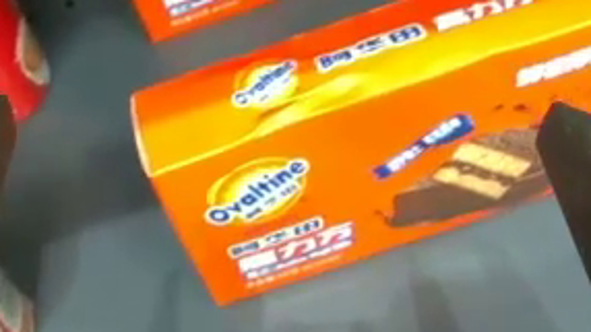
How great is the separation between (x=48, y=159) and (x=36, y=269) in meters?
0.069

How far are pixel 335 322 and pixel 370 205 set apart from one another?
54 mm

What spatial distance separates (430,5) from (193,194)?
0.343 feet

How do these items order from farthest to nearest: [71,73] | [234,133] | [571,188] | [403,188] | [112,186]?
[71,73], [112,186], [403,188], [234,133], [571,188]

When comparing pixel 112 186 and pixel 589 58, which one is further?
pixel 112 186

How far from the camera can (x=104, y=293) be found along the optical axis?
310mm

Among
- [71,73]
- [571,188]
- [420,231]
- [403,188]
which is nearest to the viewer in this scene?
[571,188]

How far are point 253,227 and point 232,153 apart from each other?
4.5 centimetres

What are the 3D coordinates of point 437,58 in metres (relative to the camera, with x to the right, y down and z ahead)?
(0.045, -0.035, 0.227)

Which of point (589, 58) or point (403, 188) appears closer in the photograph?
point (589, 58)

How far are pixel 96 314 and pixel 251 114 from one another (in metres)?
0.139

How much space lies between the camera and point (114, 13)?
427 mm

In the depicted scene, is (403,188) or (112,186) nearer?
(403,188)

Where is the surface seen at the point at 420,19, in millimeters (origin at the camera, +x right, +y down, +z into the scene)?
(42, -50, 236)

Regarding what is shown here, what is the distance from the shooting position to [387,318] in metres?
0.286

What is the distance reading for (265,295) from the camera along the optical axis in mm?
298

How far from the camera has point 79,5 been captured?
42.4cm

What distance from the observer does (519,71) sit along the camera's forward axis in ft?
0.775

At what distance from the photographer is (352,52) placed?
0.758 feet

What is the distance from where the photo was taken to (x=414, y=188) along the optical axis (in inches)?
10.71

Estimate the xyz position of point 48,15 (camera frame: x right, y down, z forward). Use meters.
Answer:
(-0.159, -0.097, 0.423)

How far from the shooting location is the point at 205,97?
0.230m
